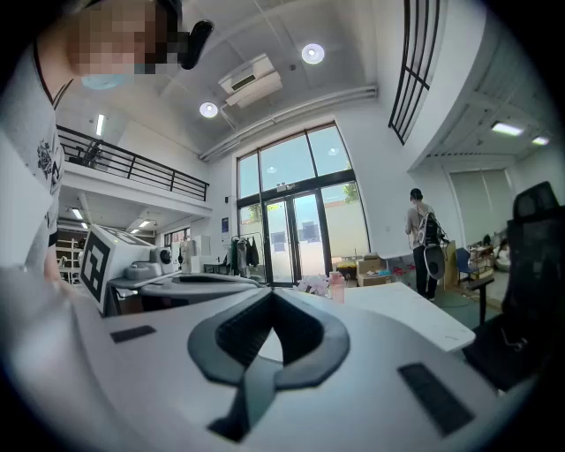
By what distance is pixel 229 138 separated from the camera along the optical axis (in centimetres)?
352.1

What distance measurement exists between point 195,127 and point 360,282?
19.495 feet

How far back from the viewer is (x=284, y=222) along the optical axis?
3.322 m

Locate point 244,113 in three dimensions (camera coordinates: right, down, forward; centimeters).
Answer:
(-91.9, -344.6, 334.5)

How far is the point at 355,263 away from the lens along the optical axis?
7.860ft

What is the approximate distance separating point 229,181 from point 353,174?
3.383 meters

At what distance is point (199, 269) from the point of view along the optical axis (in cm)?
342.2

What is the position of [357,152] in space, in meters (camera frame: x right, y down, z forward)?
(1.842, -1.628, 2.471)

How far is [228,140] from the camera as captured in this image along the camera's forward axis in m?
3.585

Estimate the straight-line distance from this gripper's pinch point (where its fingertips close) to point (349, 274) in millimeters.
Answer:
2766

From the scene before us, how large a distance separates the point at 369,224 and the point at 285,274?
2179 mm

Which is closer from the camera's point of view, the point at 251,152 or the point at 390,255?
the point at 390,255

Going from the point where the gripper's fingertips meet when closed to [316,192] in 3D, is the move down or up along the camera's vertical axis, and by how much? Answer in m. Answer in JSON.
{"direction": "up", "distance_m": 0.829}

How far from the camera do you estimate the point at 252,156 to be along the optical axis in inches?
158.15

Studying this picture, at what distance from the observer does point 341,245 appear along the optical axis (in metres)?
2.716

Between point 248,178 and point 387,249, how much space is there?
3981 mm

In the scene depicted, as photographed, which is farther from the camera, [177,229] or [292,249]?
[177,229]

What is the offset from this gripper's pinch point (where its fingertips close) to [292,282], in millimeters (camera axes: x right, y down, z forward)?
(433, 1335, 2957)

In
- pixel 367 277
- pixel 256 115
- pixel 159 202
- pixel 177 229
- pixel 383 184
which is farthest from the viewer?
pixel 177 229

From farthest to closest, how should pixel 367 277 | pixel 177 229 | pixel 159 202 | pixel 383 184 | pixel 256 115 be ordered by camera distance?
pixel 177 229
pixel 256 115
pixel 159 202
pixel 383 184
pixel 367 277

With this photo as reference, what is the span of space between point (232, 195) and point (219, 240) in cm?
139.0

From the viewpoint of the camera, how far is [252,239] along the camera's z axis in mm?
3299

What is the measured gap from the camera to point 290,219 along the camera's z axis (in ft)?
10.739

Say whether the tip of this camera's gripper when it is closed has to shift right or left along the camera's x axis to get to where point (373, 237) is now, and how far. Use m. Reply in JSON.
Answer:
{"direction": "right", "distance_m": 1.903}

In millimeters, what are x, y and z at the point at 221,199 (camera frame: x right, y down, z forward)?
(-1664, -792, 3935)

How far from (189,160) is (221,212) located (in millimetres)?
2112

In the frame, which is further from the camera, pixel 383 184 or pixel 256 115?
pixel 256 115
